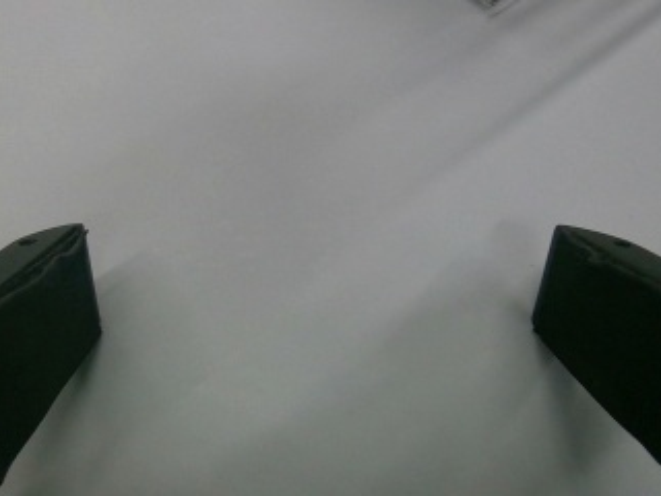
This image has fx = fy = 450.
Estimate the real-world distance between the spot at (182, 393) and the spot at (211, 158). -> Approximately 6 cm.
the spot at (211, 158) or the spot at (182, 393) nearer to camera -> The spot at (182, 393).
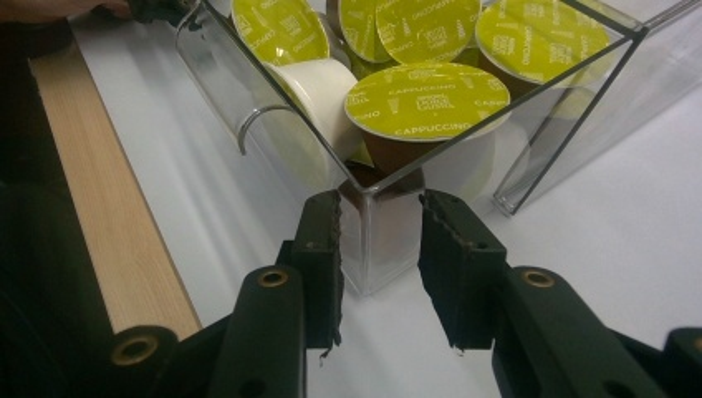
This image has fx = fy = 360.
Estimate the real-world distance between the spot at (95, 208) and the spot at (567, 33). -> Approximately 27 cm.
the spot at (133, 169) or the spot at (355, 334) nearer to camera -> The spot at (355, 334).
